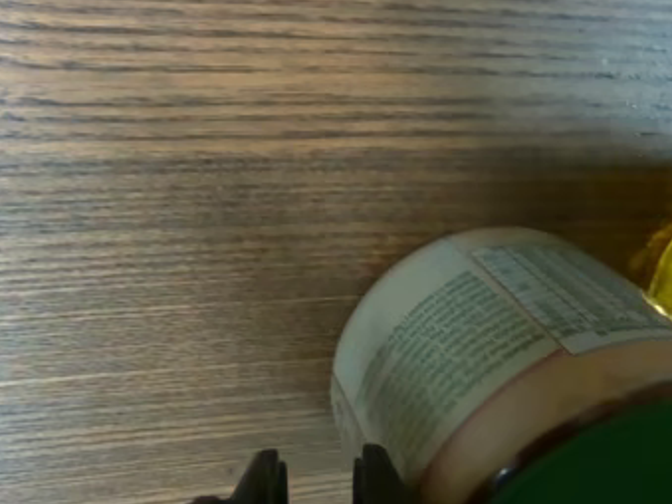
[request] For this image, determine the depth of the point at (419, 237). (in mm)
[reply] The image puts the point at (419, 237) at a depth of 135 mm.
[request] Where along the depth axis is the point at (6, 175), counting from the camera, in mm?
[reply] The depth at the point at (6, 175) is 114 mm.
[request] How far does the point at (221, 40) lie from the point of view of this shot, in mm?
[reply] The estimated depth of the point at (221, 40) from the camera is 113 mm.
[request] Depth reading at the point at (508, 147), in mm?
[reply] The point at (508, 147) is at a depth of 132 mm.
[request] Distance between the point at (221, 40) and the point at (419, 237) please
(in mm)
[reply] A string stretched from the point at (221, 40) to the point at (419, 237) would measure 55 mm.
